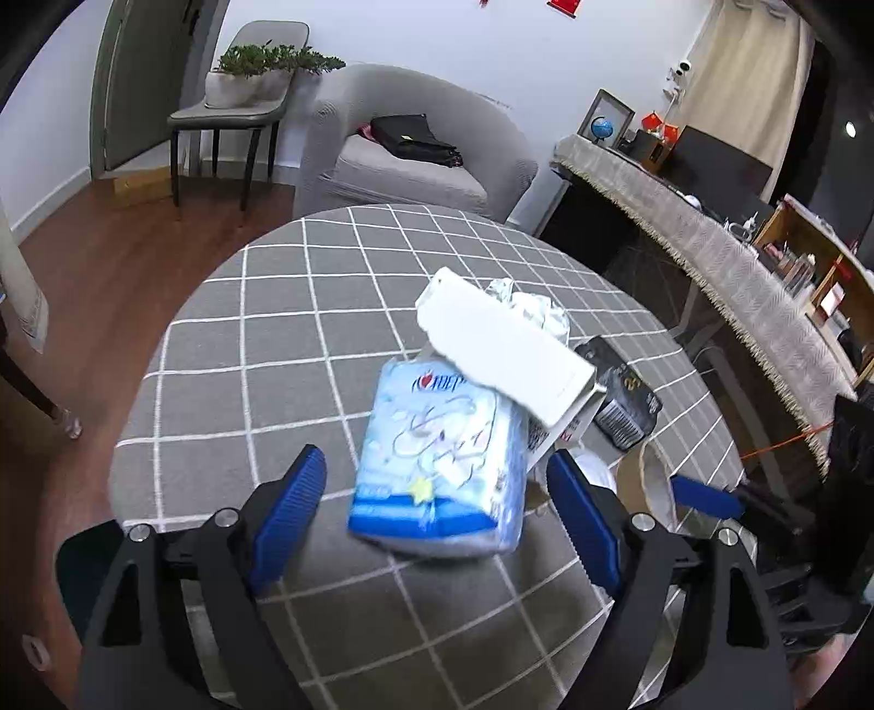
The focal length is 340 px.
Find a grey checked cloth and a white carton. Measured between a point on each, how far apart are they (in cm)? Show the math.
Grey checked cloth: at (263, 350), depth ~ 14.3 cm
White carton: at (503, 350), depth ~ 11.0 cm
Difference in the image plane ~ 10.3 cm
Depth difference = 14.3 - 11.0 = 3.3 cm
Total distance = sqrt(difference in the image plane**2 + depth difference**2) = sqrt(10.3**2 + 3.3**2) = 10.8 cm
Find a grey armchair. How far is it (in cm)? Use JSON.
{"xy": [387, 170], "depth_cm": 84.7}
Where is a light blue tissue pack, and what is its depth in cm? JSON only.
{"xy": [437, 465], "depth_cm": 10.0}
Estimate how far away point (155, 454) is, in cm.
9.1
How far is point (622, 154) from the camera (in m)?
1.001
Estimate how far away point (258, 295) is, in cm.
16.2
